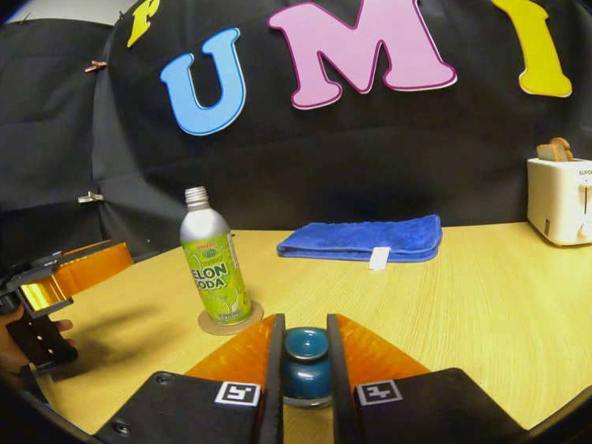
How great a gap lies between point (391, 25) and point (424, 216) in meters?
0.507

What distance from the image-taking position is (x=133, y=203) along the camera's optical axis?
103.7 cm

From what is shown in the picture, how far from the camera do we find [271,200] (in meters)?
0.704

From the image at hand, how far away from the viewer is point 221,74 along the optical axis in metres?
0.591

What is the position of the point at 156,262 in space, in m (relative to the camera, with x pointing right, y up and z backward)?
(-0.391, -0.132, -0.636)

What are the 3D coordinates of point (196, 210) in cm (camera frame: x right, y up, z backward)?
(-11.8, 1.4, -28.5)

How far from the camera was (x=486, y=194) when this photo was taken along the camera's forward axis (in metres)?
0.446

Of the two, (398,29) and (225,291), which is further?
(398,29)

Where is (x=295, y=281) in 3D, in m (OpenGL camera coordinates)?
(-0.002, -0.117, -0.429)

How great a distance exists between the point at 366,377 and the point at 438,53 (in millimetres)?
593

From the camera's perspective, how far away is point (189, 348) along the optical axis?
0.269 metres

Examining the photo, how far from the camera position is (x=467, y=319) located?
8.78 inches

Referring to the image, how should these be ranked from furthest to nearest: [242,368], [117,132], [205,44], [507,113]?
[117,132] > [205,44] > [507,113] > [242,368]

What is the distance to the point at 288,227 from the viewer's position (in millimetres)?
723

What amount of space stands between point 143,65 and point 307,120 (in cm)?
84.1

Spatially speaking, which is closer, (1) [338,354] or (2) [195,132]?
(1) [338,354]

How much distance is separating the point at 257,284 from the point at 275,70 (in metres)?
0.560

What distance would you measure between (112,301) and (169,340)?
0.782 feet

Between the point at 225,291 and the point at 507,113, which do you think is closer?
the point at 225,291

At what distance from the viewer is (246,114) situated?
2.027ft

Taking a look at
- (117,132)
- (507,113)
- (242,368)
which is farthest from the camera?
(117,132)

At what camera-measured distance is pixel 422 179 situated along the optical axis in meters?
0.505

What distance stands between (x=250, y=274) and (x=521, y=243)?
0.535 meters
